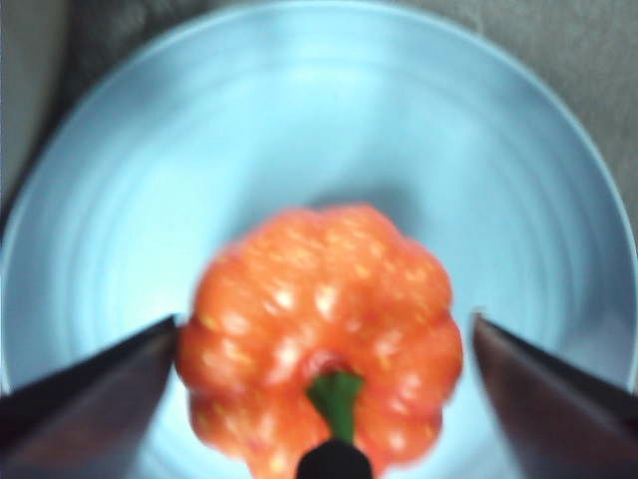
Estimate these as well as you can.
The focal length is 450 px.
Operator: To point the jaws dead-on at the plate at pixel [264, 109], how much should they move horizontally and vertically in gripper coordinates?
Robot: Move the gripper 0.9 in to the left and 2.2 in up.
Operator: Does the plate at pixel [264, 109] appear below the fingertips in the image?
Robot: No.
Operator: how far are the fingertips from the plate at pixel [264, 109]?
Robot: That's about 3.2 in.
